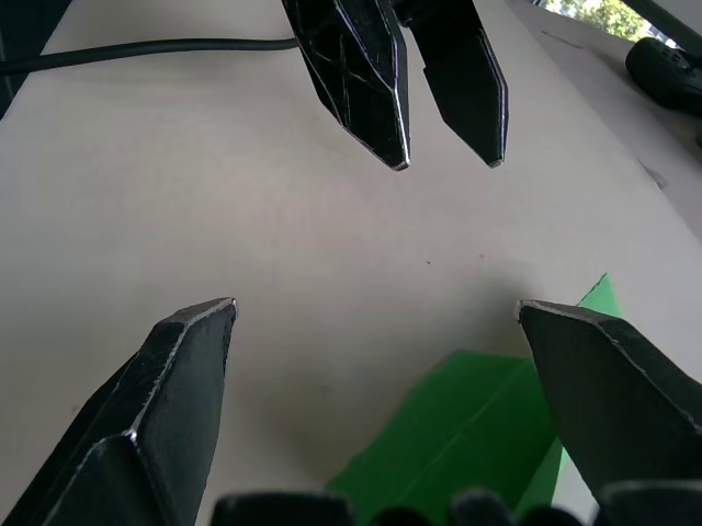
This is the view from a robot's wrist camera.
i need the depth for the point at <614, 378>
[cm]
About 6.9 cm
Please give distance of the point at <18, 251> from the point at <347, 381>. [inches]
About 4.7 in
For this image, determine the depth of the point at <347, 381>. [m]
About 0.154 m
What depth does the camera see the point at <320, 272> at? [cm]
About 18.3 cm
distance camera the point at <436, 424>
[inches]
About 5.8 in
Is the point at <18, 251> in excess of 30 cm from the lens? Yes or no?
No
